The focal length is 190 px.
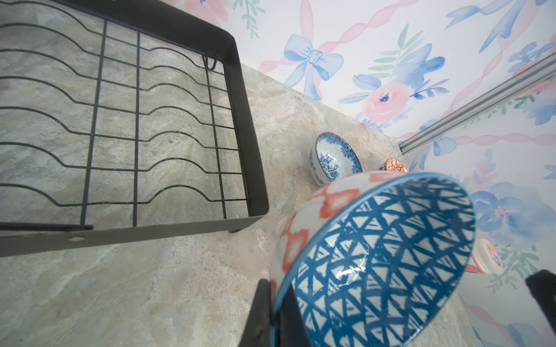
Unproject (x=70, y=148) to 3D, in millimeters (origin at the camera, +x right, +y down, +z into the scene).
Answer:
(-208, -29, 198)

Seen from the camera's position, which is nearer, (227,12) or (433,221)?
(433,221)

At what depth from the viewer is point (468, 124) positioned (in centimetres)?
59.5

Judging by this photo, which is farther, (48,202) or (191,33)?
(191,33)

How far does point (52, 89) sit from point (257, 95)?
0.286 m

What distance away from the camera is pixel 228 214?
26.3 centimetres

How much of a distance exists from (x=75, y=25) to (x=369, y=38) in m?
0.485

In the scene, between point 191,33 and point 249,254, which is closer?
point 249,254

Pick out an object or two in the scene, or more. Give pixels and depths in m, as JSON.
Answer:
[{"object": "bowl", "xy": [382, 258], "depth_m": 0.135}]

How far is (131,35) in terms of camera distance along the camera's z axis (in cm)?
26.7

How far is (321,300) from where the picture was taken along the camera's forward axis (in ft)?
0.430

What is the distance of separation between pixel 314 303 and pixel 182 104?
0.954 ft

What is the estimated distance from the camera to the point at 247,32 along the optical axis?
0.383 metres

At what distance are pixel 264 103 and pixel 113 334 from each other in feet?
1.233

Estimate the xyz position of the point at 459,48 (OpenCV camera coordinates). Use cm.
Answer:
(42.3, -27.7, 44.3)

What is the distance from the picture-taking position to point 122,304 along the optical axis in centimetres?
17.9

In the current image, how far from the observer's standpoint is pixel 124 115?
0.779 feet

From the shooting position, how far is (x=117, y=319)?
173mm
